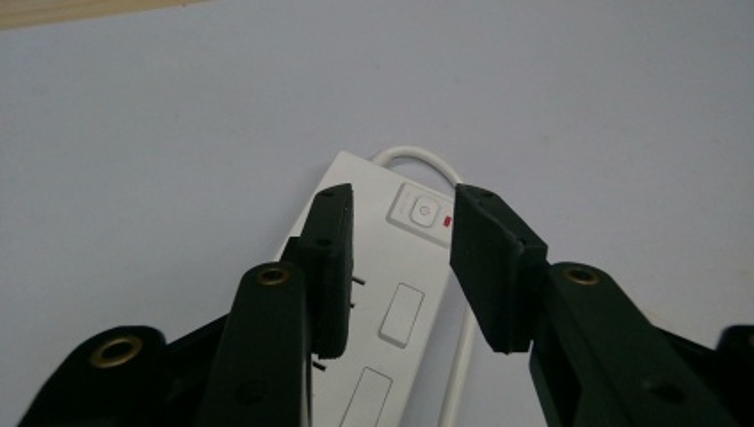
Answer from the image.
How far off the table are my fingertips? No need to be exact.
about 11 centimeters
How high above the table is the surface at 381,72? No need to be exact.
about 0 centimeters
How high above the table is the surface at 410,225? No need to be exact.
about 3 centimeters
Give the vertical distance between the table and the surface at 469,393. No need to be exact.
about 0 centimeters
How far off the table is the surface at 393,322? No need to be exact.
about 3 centimeters
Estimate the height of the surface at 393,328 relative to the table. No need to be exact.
about 3 centimeters
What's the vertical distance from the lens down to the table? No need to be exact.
about 21 centimeters
